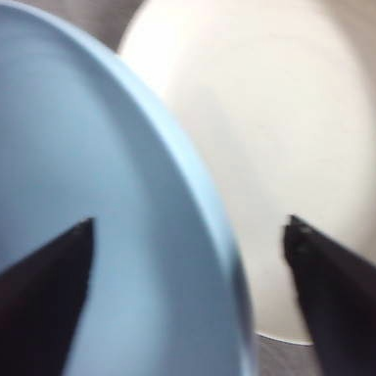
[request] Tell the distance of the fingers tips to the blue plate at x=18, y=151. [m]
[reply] 0.097
